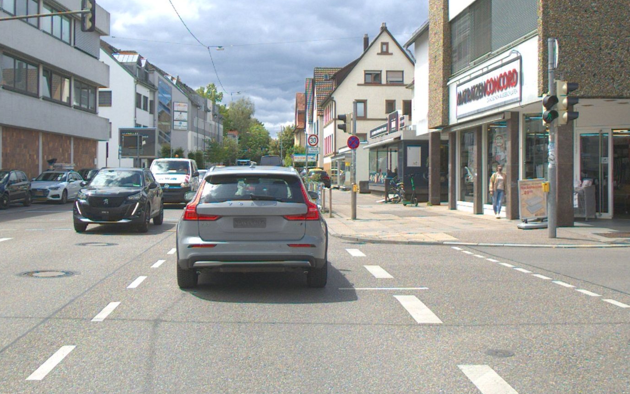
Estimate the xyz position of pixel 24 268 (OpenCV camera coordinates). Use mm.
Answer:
(-4291, 1005, 10812)

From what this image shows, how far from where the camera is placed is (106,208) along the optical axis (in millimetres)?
17710

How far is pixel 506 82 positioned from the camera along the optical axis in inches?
801

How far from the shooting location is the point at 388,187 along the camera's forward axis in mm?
34631

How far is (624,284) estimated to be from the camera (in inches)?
374

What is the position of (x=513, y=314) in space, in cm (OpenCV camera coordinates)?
(199, 112, 765)

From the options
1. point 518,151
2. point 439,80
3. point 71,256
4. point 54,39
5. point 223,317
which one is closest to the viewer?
point 223,317

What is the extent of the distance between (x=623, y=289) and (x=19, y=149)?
35.1 meters

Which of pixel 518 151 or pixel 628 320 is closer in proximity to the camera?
pixel 628 320

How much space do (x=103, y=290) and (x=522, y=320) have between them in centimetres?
477

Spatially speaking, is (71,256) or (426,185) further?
(426,185)

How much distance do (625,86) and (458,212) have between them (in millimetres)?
8590

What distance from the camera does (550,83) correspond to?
16.7 m

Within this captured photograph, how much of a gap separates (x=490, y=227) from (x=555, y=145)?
241 centimetres

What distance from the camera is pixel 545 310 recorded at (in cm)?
783

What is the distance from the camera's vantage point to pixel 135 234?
17097mm

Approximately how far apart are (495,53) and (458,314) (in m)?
15.7

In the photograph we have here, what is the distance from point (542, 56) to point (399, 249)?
6021mm

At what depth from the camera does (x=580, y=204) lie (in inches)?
754

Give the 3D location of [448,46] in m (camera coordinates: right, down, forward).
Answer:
(4.74, -5.08, 26.39)

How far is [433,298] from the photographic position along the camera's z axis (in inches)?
336

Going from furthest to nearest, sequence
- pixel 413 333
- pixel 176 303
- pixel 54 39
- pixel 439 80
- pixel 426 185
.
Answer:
pixel 54 39, pixel 426 185, pixel 439 80, pixel 176 303, pixel 413 333

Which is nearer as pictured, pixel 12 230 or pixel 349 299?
pixel 349 299
